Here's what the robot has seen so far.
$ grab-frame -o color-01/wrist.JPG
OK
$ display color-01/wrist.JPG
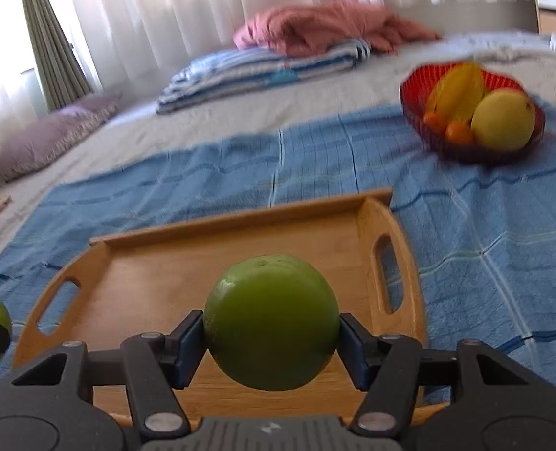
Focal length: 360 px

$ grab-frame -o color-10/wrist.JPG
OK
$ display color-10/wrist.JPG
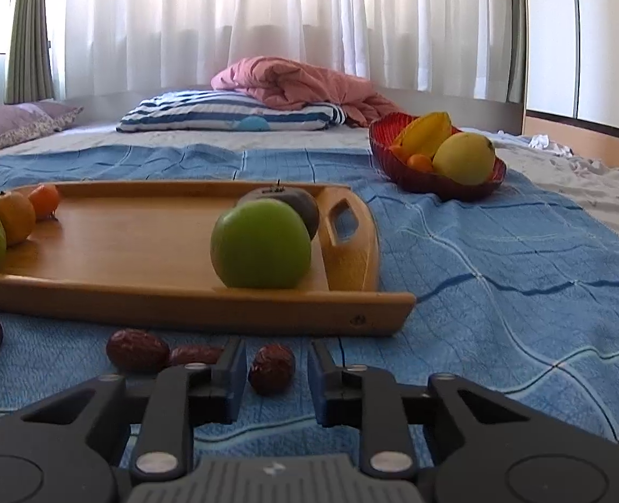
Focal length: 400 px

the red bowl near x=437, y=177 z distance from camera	50.7 cm
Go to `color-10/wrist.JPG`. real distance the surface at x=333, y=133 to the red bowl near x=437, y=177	67.0 cm
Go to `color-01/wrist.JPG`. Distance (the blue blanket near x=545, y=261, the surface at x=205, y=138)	70.0 cm
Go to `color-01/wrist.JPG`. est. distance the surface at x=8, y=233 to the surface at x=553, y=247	94.5 cm
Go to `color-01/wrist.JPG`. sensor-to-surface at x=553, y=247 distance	26.4 cm
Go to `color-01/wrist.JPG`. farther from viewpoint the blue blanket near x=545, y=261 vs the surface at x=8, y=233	The surface at x=8, y=233
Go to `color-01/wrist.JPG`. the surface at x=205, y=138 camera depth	78.6 cm
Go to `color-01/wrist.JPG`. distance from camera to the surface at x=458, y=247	29.3 cm
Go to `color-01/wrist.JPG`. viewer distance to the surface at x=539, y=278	24.1 cm
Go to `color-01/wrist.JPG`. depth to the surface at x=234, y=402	22.9 cm
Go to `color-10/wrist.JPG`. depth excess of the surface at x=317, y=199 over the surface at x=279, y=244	21.3 cm
